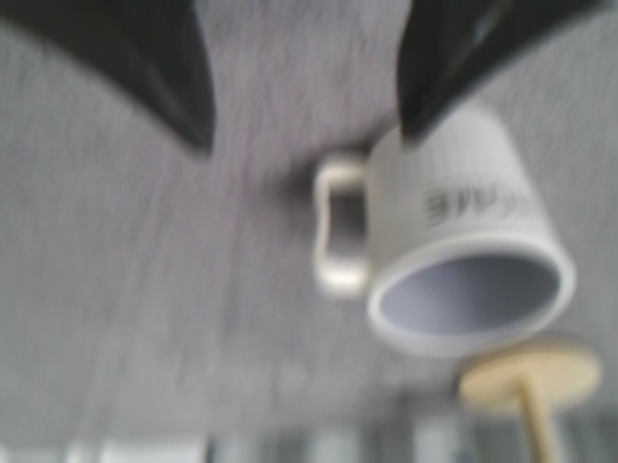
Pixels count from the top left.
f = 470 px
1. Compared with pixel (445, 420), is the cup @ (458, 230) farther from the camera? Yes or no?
no
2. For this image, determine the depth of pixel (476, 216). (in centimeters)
16.7
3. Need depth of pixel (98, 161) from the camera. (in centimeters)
24.9
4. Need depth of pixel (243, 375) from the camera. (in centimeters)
45.6
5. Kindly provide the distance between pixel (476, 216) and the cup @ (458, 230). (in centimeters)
0.9
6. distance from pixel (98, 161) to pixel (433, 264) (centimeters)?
18.1
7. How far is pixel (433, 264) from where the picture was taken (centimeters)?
23.8
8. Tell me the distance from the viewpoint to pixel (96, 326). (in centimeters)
38.1
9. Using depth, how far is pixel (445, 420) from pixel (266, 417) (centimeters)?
20.5
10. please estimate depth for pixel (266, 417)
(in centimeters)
53.8
